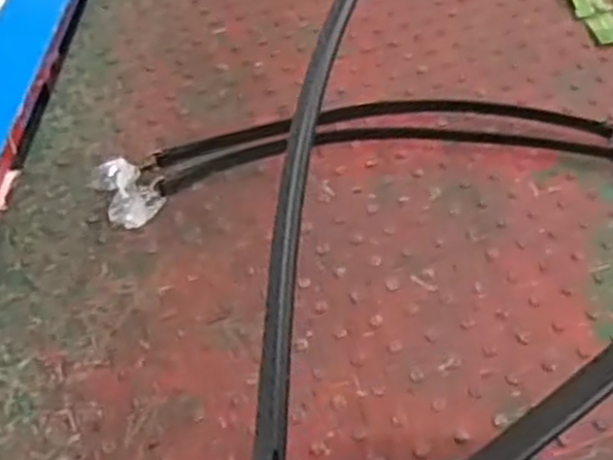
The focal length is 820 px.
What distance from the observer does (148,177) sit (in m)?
0.786

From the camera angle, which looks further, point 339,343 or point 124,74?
point 124,74

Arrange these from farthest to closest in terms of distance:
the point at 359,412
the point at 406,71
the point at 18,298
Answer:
the point at 406,71
the point at 18,298
the point at 359,412

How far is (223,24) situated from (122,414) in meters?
0.515

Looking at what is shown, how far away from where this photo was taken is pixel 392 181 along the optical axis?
76.8 centimetres

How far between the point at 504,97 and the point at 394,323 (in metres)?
0.317

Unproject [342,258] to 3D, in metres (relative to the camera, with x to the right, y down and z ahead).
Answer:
(0.031, 0.024, 0.710)

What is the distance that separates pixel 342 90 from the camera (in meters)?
0.857

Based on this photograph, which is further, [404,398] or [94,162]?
[94,162]

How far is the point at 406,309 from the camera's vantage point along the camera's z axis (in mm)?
669

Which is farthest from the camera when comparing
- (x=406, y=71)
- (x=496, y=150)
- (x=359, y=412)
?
(x=406, y=71)

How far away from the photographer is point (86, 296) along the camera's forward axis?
0.704 m

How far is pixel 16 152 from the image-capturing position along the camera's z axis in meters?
0.826

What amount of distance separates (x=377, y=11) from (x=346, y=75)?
0.153m

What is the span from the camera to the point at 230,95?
0.872m

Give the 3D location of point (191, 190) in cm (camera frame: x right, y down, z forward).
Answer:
(-10.6, -3.7, 77.1)

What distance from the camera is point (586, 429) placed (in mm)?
584

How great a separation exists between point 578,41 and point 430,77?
7.34 inches

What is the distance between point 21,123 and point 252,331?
14.21 inches

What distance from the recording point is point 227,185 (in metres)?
0.775

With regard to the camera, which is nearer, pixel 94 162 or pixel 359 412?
pixel 359 412

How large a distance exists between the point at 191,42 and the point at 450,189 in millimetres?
369

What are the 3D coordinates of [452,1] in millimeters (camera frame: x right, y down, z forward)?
(178, -279, 983)
